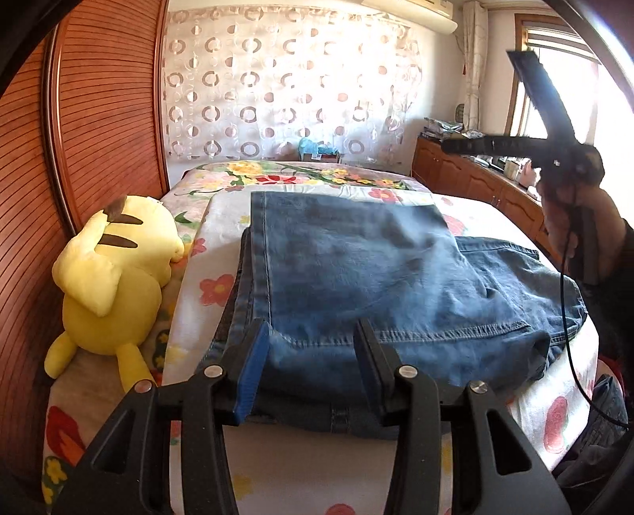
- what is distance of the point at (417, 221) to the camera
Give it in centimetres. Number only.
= 27.6
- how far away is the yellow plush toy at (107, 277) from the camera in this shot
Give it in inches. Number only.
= 11.8
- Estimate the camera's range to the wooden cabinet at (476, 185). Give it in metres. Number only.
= 1.412
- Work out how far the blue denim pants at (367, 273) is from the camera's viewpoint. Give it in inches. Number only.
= 7.9
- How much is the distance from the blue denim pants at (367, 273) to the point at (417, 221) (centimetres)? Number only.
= 12.7
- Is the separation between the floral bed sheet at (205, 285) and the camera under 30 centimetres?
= yes
